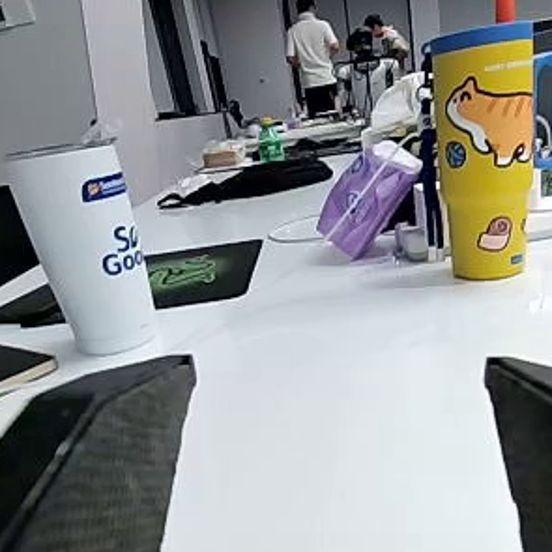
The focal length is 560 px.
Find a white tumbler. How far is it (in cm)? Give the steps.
Pixel: (68, 186)
Edges: (55, 147), (123, 349)
Span in pixels = sqrt((123 - 55)**2 + (349 - 147)**2) = 213 px
Physical span ~ 16.4 cm
Distance from the camera = focal length * physical span / span in pixels = 560 * 16.4 / 213 = 43.1 cm
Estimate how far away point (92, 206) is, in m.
0.435
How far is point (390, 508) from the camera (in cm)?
24.9
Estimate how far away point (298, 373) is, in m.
0.388
